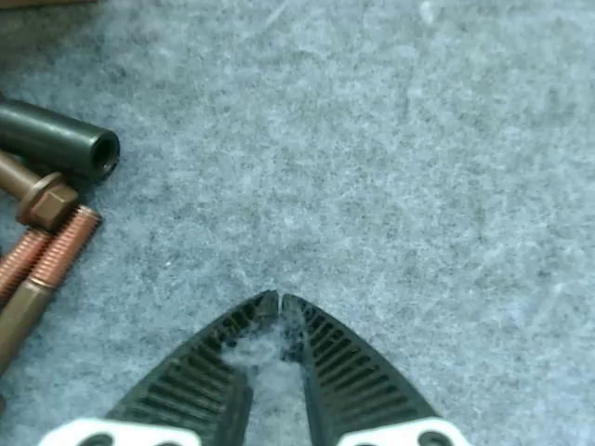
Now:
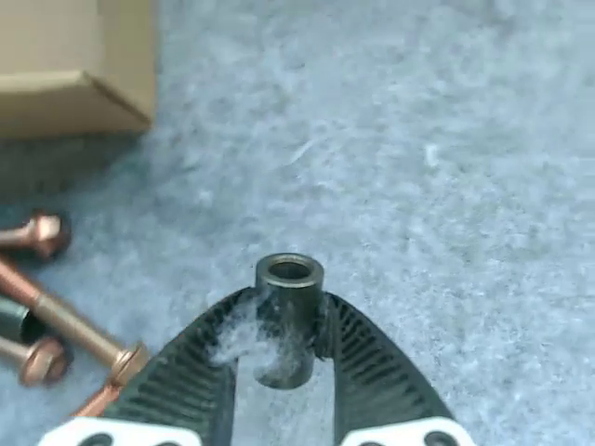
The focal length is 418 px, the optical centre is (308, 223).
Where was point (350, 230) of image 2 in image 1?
[339, 100]
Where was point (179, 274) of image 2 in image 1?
[135, 157]
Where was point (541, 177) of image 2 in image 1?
[555, 36]
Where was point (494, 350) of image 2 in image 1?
[522, 233]
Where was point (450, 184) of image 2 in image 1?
[452, 46]
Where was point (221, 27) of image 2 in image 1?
out of view
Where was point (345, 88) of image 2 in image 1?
out of view
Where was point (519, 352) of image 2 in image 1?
[554, 234]
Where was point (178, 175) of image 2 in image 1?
[138, 46]
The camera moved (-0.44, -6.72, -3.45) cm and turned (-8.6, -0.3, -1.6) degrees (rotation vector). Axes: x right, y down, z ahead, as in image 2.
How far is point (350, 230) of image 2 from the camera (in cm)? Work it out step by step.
Match in image 1: (339, 100)
Lens distortion: small
Without the rotation = (339, 100) rotated by (8.6, 0.3, 1.6) degrees = (348, 29)
Disparity in y = 29 − 230 = -201 px
Pixels from centre = 29 − 223 = -194 px
Depth = (focal length × move down − pixels from centre × move ahead) ÷ disparity = (418 × (-6.72) − (-194) × (-3.45)) ÷ (-201) = (-2808.96 − 669.3) ÷ (-201) = -3478.26 ÷ (-201) = 17.3 cm
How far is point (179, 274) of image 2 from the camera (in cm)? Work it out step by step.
Match in image 1: (135, 157)
Lens distortion: small
Without the rotation = (135, 157) rotated by (8.6, 0.3, 1.6) degrees = (134, 86)
Disparity in y = 86 − 274 = -188 px
Pixels from centre = 86 − 223 = -137 px
Depth = (focal length × move down − pixels from centre × move ahead) ÷ disparity = (418 × (-6.72) − (-137) × (-3.45)) ÷ (-188) = (-2808.96 − 472.65) ÷ (-188) = -3281.61 ÷ (-188) = 17.5 cm
